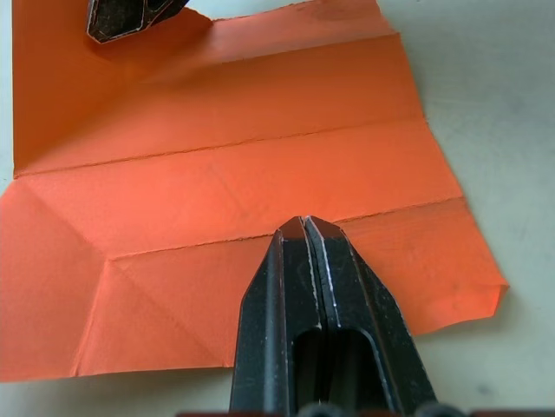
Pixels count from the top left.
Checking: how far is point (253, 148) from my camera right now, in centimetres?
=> 12.5 centimeters
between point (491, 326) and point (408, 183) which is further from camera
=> Point (408, 183)
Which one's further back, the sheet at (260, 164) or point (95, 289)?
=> The sheet at (260, 164)
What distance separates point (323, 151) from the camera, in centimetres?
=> 11.9 centimeters
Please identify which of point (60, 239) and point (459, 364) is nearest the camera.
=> Point (459, 364)
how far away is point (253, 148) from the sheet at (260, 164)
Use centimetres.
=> 0.8 centimeters
